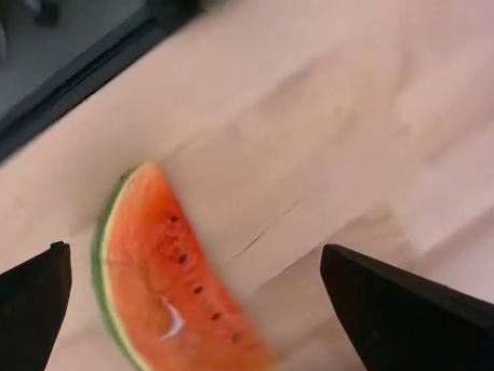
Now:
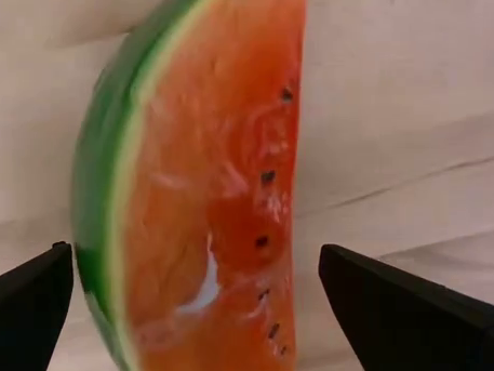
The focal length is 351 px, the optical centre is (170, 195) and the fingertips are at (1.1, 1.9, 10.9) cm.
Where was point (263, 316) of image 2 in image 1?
[221, 329]
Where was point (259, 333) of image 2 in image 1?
[224, 340]
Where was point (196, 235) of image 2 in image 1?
[155, 299]
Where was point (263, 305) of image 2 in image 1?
[217, 323]
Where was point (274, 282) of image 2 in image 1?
[217, 308]
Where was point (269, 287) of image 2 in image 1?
[216, 311]
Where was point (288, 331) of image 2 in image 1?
[247, 334]
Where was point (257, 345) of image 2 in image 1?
[226, 347]
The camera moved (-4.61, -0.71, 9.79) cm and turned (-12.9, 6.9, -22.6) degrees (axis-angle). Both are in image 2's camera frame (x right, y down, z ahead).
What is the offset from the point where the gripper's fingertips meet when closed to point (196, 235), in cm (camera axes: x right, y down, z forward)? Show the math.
Match in image 1: (155, 299)
Lens distortion: small
Corrected for the turn = (155, 299) rotated by (12.9, -6.9, 22.6) degrees = (91, 199)
Parallax in x = 91 - 196 = -105 px
Pixels from centre = 91 - 170 = -79 px
Depth = (focal length * move right - pixels from centre * move ahead) / parallax = (351 * (-4.61) - (-79) * 9.79) / (-105) = (-1618.11 - (-773.41)) / (-105) = -844.7 / (-105) = 8.0 cm
Right of the camera = (x - centre x) * depth / focal length = (196 - 170) * 8.0 / 351 = 0.6 cm
Down from the camera = (y - centre y) * depth / focal length = (235 - 195) * 8.0 / 351 = 0.9 cm
From the fingertips = (right, down, depth) - fingertips = (0.6, 0.9, 8.0) - (1.1, 1.9, 10.9) = (-0.5, -1.0, -2.9) cm
Would the fingertips close on that exact spot? no
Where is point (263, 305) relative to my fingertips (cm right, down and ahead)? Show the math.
Match in image 1: (217, 323)
Lens distortion: small
Corrected for the turn = (217, 323) rotated by (12.9, -6.9, 22.6) degrees = (139, 240)
Parallax in x = 139 - 263 = -124 px
Pixels from centre = 139 - 170 = -31 px
Depth = (focal length * move right - pixels from centre * move ahead) / parallax = (351 * (-4.61) - (-31) * 9.79) / (-124) = (-1618.11 - (-303.49)) / (-124) = -1314.62 / (-124) = 10.6 cm
Right of the camera = (x - centre x) * depth / focal length = (263 - 170) * 10.6 / 351 = 2.8 cm
Down from the camera = (y - centre y) * depth / focal length = (305 - 195) * 10.6 / 351 = 3.3 cm
From the fingertips = (right, down, depth) - fingertips = (2.8, 3.3, 10.6) - (1.1, 1.9, 10.9) = (1.7, 1.4, -0.3) cm
Would the fingertips close on that exact spot? maybe
